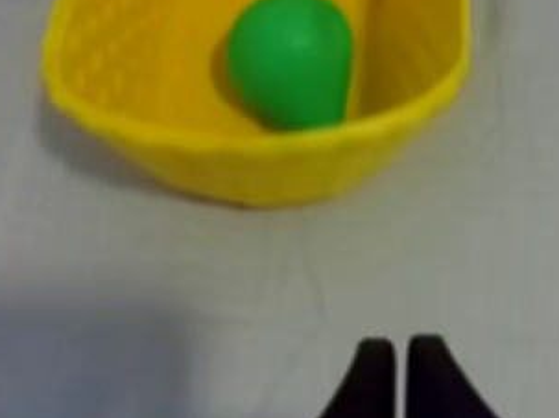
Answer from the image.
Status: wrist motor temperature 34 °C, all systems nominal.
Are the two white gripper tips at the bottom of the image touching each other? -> The tips are black, not white, and a narrow gap separates them.
Give me the range from the camera to the yellow basket located at (255,177). Measure in inches. Just the number. -> 13.0
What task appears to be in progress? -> Apparently moving an object into or out of a basket.
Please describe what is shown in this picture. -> A yellow basket holding a smooth, rounded green object rests on a pale grey surface, with the dark tips of a gripper visible at the bottom edge.
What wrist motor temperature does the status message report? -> 34 °C
If I'm looking through this camera, how far away is the point located at (290,56) (inches)? Just the number. -> 14.4
distance from camera to the spot at pixel (106,328) (inches)? Just the number. -> 15.3
